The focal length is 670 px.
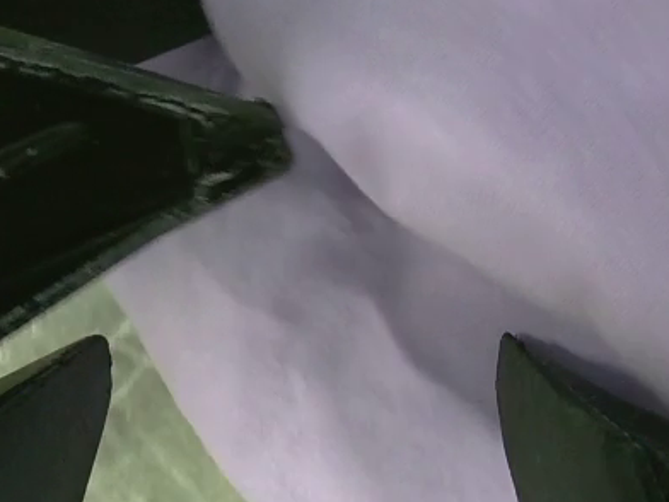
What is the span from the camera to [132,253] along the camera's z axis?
0.12m

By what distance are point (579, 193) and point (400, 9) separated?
51 millimetres

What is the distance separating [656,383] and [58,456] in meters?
0.11

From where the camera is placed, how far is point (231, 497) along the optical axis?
0.885 feet

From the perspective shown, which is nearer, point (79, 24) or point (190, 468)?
point (79, 24)

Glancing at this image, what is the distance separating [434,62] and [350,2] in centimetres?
2.4

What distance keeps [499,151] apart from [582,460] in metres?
0.06

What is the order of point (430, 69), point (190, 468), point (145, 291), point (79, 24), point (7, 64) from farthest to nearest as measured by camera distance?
point (190, 468) > point (145, 291) > point (79, 24) > point (430, 69) > point (7, 64)

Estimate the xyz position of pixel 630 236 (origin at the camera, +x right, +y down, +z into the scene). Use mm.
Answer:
(51, -2, 116)

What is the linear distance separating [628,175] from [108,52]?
0.15m

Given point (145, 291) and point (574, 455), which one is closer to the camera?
point (574, 455)

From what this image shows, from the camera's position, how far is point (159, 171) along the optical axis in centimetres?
11.5

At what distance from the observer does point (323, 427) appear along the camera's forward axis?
18.6 cm

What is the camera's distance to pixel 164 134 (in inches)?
4.38

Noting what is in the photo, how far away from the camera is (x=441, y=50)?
0.13 metres

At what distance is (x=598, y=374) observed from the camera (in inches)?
5.14

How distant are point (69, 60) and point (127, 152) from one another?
0.055 feet

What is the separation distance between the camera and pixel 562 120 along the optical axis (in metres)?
0.12

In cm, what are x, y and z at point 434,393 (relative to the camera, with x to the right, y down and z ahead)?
(2.4, 3.5, 16.3)

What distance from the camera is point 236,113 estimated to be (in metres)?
0.12

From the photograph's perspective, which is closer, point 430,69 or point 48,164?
point 48,164

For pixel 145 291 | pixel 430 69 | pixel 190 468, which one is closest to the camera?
pixel 430 69

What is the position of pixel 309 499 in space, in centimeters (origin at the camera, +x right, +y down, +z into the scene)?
(-0.7, 7.2, 19.3)
